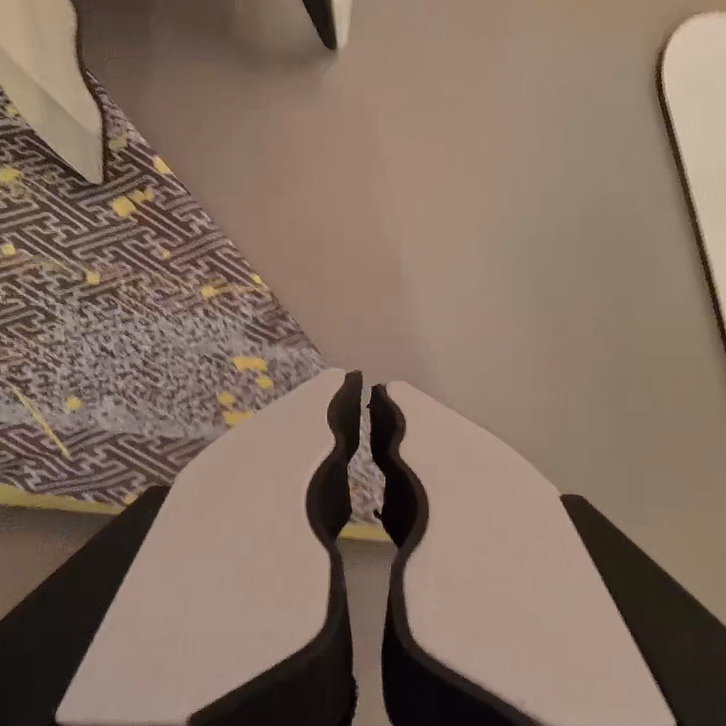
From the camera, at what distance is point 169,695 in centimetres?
6.2

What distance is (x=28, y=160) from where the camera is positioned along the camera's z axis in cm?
18.6

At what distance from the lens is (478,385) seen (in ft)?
0.663

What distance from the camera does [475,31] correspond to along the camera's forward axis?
0.763 ft

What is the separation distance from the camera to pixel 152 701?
2.42 inches

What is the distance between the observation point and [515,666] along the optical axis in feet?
0.214

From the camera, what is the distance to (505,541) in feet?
0.271

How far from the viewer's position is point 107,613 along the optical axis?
0.072 m
